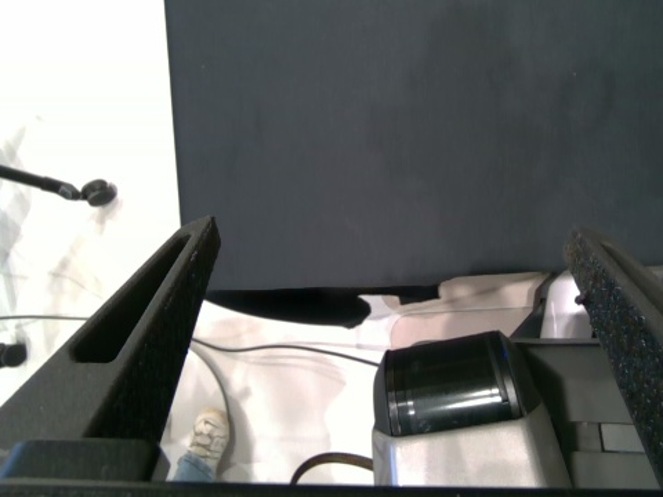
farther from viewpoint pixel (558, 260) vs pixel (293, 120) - Pixel (293, 120)
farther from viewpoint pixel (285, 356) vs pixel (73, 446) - Pixel (285, 356)
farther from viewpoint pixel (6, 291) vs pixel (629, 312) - Pixel (6, 291)
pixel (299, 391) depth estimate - 123.0 cm
